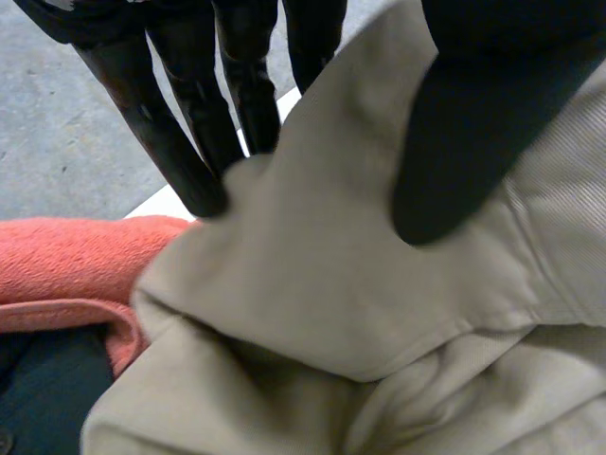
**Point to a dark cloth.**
x=38, y=389

